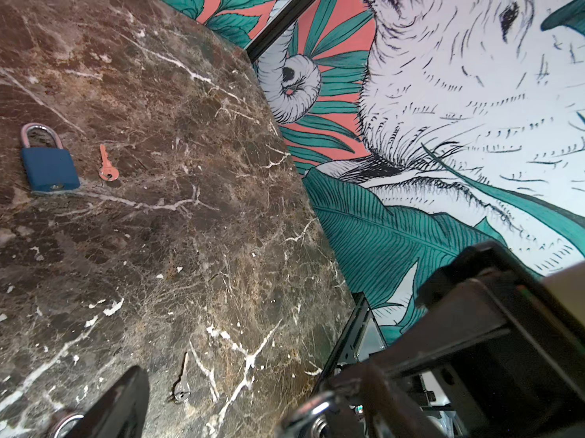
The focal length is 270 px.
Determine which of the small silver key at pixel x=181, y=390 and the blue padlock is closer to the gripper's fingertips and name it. small silver key
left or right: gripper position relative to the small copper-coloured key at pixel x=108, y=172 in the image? right
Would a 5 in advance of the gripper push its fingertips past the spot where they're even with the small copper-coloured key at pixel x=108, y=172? No.
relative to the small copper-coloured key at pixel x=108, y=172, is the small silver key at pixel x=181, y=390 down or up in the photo down
